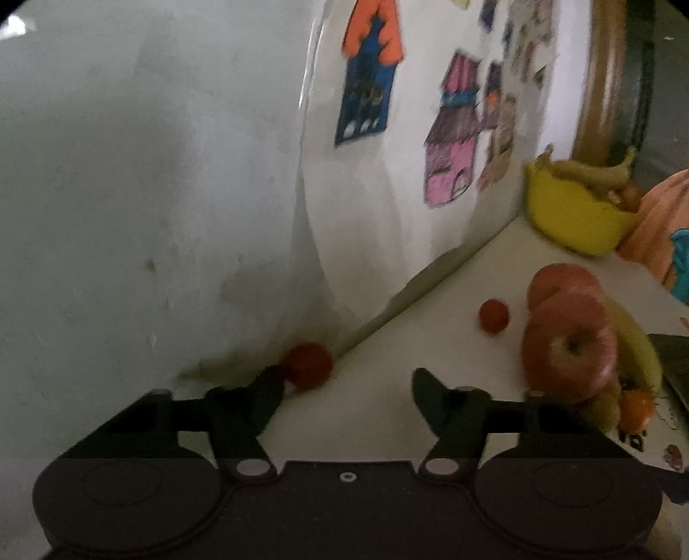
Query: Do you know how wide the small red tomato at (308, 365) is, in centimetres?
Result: 2.6 cm
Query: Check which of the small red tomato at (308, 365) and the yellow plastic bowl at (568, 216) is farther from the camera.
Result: the yellow plastic bowl
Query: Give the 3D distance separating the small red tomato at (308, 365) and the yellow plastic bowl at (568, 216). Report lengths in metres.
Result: 0.427 m
